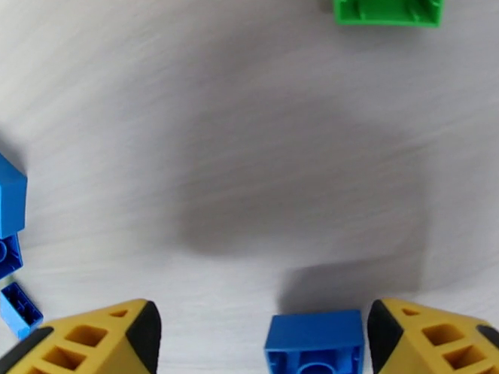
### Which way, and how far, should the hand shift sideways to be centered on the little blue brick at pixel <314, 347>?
0.011 metres right

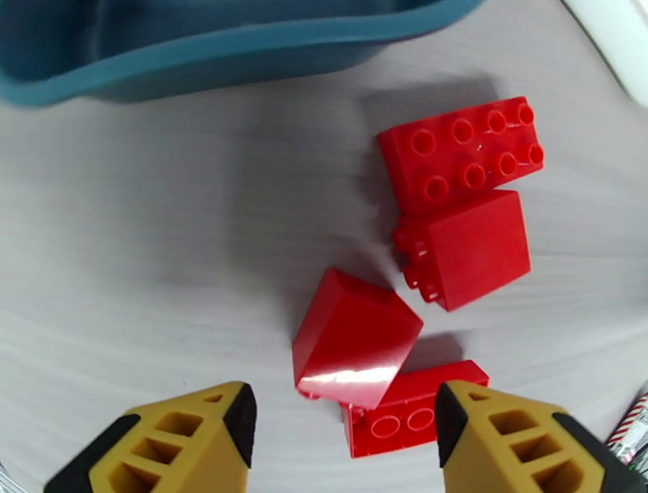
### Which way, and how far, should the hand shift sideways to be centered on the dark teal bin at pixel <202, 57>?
0.027 metres left

